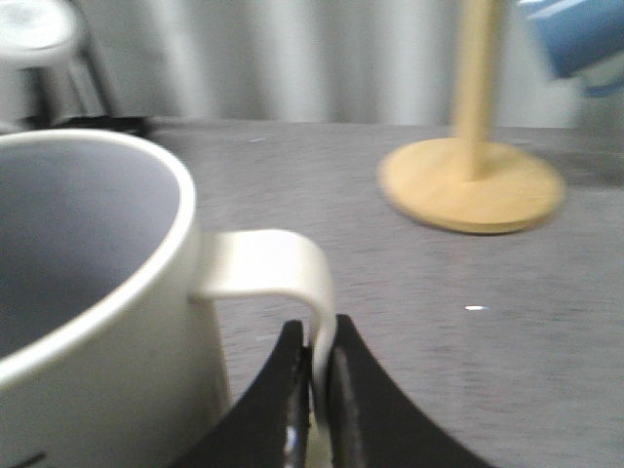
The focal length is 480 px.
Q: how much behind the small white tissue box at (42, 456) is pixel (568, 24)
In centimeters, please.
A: small white tissue box not visible
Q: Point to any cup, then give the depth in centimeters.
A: (98, 322), 6.4 centimetres
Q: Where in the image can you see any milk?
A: not in this picture
